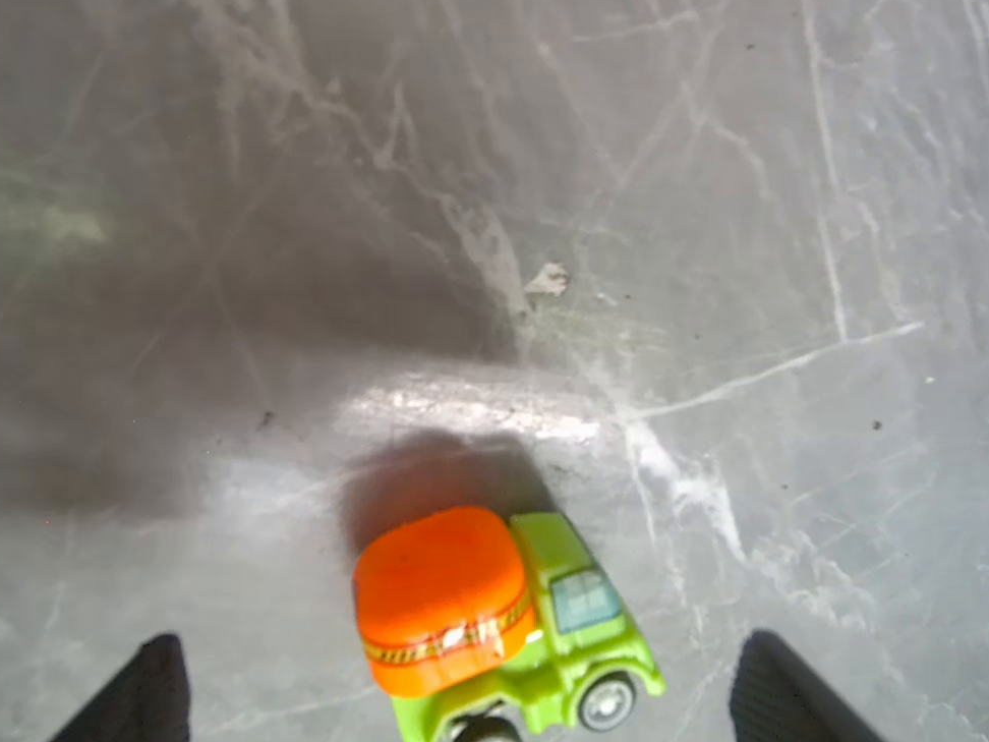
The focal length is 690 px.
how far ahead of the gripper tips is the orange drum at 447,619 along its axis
roughly 0.6 in
